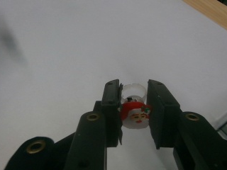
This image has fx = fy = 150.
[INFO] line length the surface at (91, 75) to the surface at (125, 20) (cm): 13.8
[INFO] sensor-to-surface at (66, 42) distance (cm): 26.8
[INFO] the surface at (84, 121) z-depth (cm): 6.7
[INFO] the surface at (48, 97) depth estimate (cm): 21.6
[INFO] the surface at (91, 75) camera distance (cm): 23.3
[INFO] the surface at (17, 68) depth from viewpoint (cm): 24.2
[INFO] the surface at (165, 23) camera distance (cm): 28.8
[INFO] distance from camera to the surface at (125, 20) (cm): 29.4
